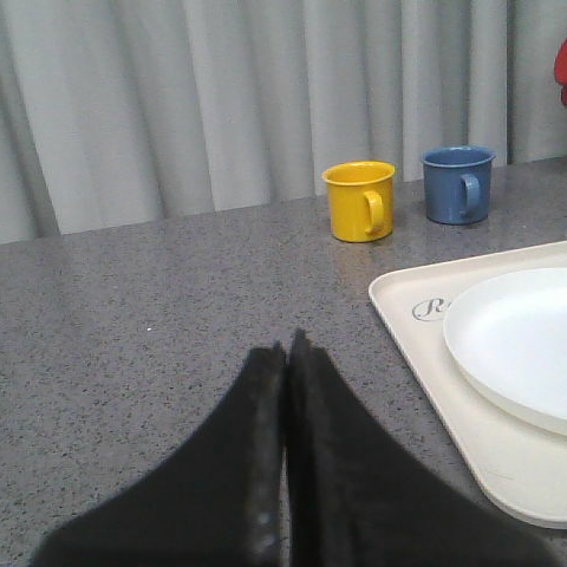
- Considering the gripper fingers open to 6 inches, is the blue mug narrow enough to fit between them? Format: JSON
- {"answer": true}
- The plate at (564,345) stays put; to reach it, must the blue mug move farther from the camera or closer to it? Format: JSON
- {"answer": "closer"}
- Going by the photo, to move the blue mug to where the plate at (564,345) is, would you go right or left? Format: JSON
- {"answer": "right"}
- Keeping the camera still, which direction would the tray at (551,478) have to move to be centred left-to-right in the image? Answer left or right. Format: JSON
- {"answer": "left"}
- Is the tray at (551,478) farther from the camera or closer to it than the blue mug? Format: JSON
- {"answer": "closer"}
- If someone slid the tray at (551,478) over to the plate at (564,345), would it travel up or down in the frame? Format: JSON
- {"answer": "up"}
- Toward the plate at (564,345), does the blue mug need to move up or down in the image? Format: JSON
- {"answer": "down"}
